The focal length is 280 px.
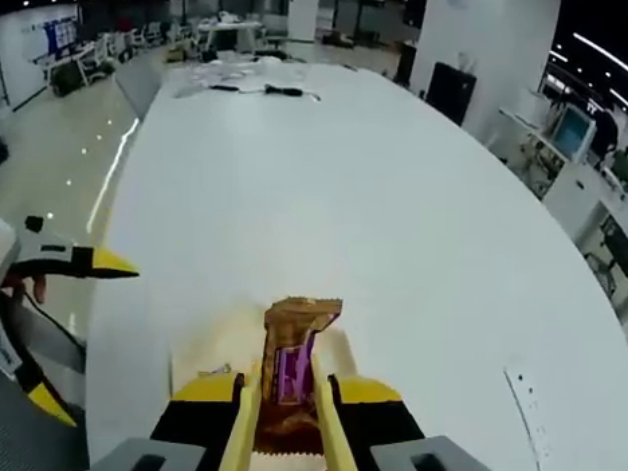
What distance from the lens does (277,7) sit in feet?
14.198

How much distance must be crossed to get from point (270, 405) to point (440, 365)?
31.4cm

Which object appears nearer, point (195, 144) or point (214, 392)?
point (214, 392)

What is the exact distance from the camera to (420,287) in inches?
16.55

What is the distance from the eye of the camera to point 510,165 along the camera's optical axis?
7.582 ft

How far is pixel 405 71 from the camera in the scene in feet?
9.511

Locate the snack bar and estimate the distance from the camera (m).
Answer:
[294, 358], 0.120 m

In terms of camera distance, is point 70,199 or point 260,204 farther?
point 70,199

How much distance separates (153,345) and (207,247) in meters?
0.173

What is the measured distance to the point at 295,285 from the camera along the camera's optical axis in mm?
392

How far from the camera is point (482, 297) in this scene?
1.396ft

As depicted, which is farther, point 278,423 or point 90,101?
point 90,101

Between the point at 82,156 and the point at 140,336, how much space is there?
9.848ft

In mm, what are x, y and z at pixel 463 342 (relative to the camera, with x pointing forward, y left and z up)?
(360, -227, -155)

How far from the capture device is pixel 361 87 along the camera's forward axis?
1.168 metres

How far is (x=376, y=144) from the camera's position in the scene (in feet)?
2.434

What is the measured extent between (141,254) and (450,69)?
2671 millimetres

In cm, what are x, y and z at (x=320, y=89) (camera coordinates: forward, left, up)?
(104.4, -3.5, 59.4)
